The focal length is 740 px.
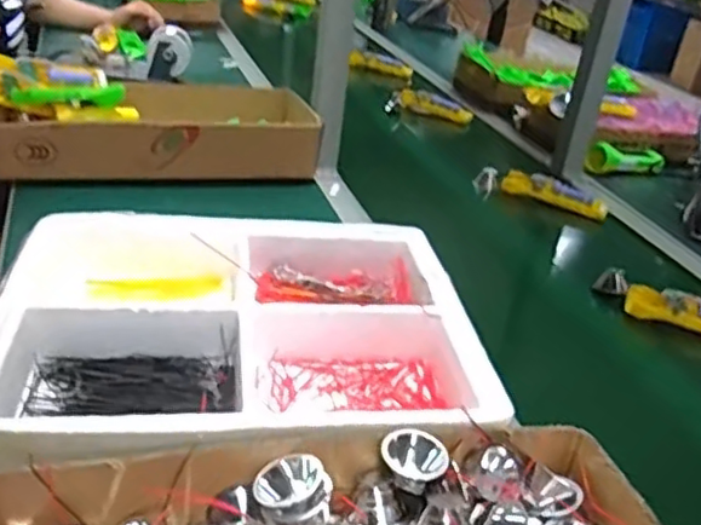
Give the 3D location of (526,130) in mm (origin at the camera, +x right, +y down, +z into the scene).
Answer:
(339, -256, 1419)

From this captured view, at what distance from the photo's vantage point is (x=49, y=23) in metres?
1.58

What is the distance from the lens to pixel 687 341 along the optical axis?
860 mm

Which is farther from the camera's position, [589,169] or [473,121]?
[473,121]

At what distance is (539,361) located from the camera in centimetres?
155.2

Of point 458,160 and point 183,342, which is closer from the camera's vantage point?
point 183,342

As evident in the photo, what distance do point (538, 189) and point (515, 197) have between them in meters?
0.04

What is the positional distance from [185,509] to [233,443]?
52 mm

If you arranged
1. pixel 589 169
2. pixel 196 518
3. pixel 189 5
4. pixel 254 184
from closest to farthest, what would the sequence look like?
pixel 196 518 → pixel 254 184 → pixel 589 169 → pixel 189 5

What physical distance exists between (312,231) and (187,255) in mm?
128

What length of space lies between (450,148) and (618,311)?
2.217 ft

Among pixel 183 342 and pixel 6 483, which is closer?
pixel 6 483

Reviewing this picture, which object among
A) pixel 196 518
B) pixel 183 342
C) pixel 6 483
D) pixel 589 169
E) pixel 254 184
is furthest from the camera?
pixel 589 169

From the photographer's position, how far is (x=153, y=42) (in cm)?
115.9

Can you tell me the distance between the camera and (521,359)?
5.133ft

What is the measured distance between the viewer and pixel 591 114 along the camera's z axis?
3.812 ft

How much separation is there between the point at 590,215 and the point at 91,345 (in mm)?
762

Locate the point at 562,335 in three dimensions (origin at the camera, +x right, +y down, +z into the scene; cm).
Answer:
(43.6, 15.1, 151.0)

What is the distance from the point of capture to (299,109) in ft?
3.86

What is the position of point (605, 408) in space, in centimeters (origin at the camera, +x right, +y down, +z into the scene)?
(54.1, 30.9, 155.4)

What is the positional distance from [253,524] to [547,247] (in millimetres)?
1120

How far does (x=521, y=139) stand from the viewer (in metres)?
1.44

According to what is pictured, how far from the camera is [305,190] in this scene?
1.03 meters
